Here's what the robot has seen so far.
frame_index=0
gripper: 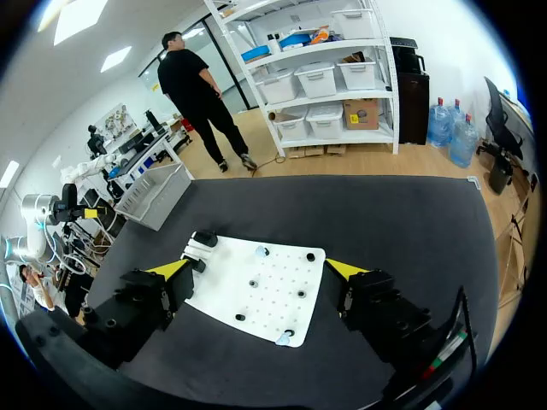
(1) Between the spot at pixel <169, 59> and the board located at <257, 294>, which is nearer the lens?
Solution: The board located at <257, 294>, by the look of it.
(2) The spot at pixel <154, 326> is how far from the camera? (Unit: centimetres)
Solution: Estimated at 5.2 centimetres.
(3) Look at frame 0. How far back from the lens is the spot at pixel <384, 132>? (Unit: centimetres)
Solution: Its depth is about 129.5 centimetres.
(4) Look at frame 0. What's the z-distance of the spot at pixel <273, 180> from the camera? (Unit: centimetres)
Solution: Roughly 43.7 centimetres from the viewpoint.
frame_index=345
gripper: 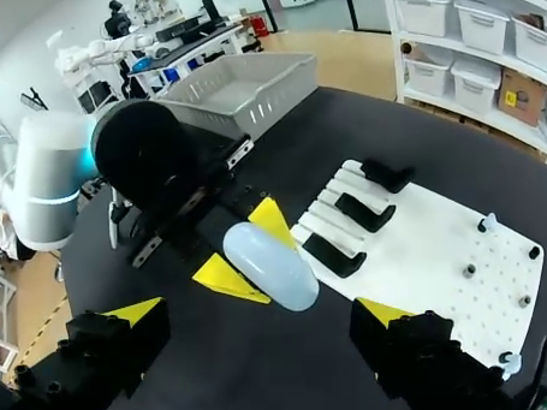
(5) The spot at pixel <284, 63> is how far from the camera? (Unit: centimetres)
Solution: Maybe 52.3 centimetres.
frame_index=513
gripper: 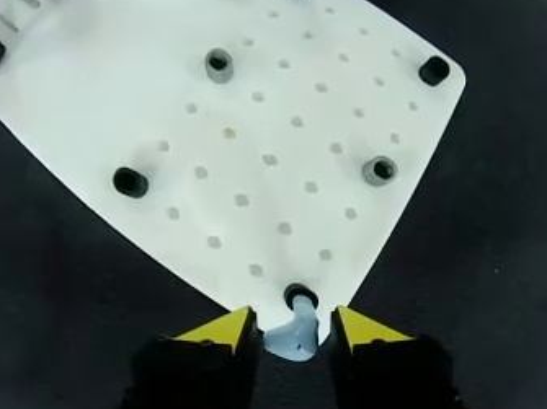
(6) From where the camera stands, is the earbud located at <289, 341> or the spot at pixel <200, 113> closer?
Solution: The earbud located at <289, 341> is closest.
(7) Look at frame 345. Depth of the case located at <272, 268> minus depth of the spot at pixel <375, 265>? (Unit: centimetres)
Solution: -12.4 centimetres.
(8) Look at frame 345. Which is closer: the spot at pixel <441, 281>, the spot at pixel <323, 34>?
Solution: I'd say the spot at pixel <441, 281>.
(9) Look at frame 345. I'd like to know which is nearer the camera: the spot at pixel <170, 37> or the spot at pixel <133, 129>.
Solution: Should be the spot at pixel <133, 129>.
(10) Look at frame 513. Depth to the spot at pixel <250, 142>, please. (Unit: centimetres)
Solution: That's 13.9 centimetres.
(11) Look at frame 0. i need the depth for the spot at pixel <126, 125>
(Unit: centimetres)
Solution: Around 347.0 centimetres.
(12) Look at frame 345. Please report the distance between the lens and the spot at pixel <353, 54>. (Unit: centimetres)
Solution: It's 233.8 centimetres away.
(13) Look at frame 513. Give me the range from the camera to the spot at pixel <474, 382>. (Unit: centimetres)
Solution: The spot at pixel <474, 382> sits about 14.4 centimetres away.
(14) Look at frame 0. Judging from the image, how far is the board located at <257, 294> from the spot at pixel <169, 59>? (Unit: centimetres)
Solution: Around 172.1 centimetres, point to point.
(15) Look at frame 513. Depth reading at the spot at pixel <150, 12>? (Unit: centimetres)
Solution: That's 14.1 centimetres.
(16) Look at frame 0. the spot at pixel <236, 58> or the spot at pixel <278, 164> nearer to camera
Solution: The spot at pixel <236, 58>, it seems.
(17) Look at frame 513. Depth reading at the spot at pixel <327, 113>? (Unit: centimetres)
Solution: Depth: 14.3 centimetres.
